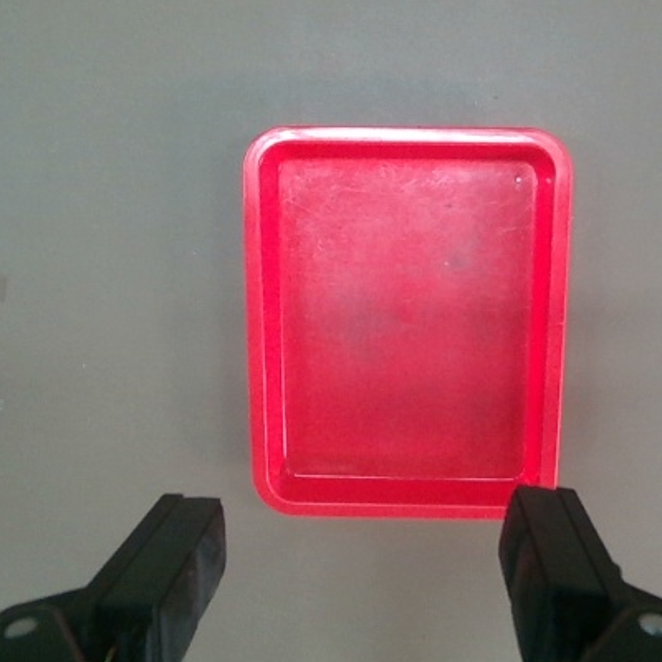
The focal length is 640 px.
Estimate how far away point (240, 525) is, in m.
0.60
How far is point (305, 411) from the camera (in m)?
0.57
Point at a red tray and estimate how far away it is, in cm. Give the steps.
Position in the image: (407, 249)
Endpoints: (404, 515), (407, 129)
Apparent size = √((407 − 404)² + (515 − 129)²) = 386 px
Real size ≈ 32.8 cm
Distance from the camera = focal length × real size ÷ apparent size = 640 × 32.8 ÷ 386 = 54.4 cm
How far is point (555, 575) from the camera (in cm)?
15.4
